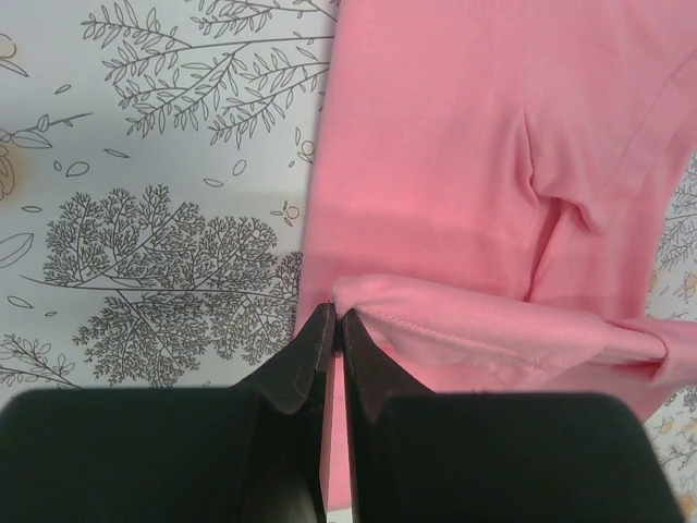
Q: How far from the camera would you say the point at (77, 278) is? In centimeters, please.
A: 16.8 cm
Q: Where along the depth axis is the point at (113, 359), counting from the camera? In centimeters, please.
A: 18.1 cm
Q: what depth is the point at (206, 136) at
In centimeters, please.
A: 16.9 cm
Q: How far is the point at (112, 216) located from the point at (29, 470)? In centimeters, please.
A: 15.5 cm
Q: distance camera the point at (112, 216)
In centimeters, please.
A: 16.6 cm
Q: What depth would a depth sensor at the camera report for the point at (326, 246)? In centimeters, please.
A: 19.2 cm
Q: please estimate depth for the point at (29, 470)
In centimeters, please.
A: 3.0 cm
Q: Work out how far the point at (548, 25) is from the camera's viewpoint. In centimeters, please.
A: 19.3 cm
